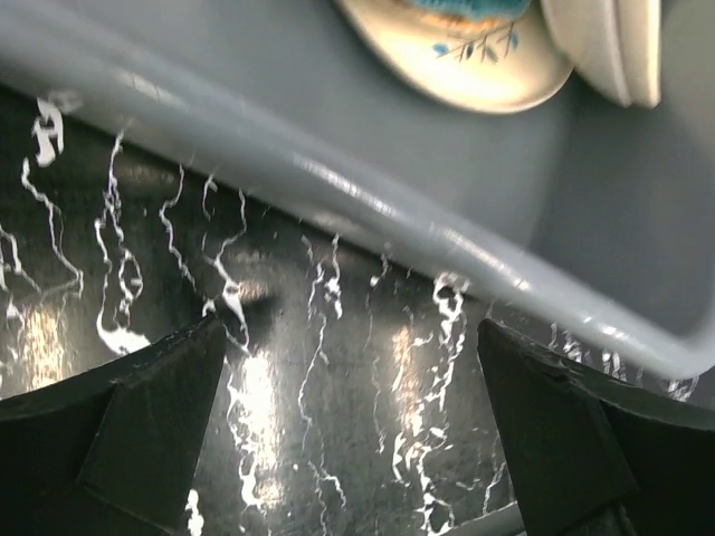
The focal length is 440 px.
Q: Is the tool tip left of the large grey plastic bin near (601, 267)? True or false?
A: true
Q: At what distance from the camera does the large grey plastic bin appear?
A: Estimated at 27.8 cm.
